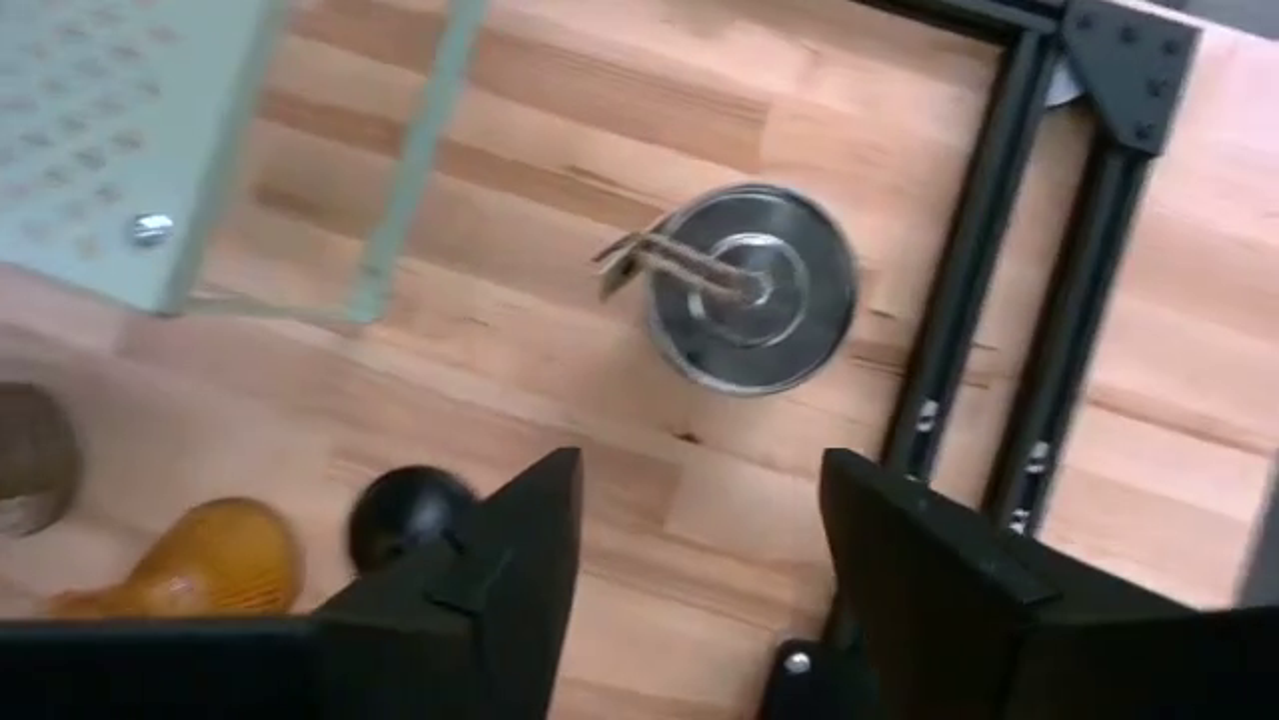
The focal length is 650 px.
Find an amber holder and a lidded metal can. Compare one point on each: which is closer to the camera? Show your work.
Amber holder: at (190, 567), depth ≈ 28.4 cm
Lidded metal can: at (754, 309), depth ≈ 23.4 cm
Compare the depths: 23.4 < 28.4
Closer to the camera: lidded metal can
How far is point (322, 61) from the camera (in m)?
0.319
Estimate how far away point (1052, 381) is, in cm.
30.1
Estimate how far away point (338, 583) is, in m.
0.319
